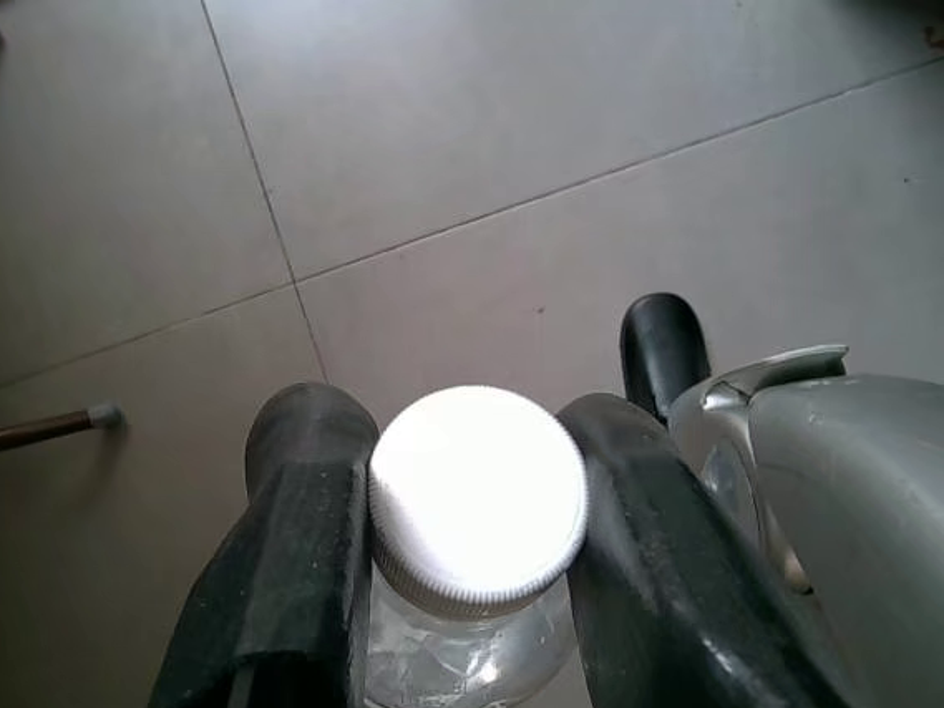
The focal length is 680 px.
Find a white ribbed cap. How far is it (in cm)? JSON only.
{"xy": [476, 476], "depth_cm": 8.2}
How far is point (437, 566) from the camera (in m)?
0.076
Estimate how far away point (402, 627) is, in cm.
9.6
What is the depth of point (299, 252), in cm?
67.9
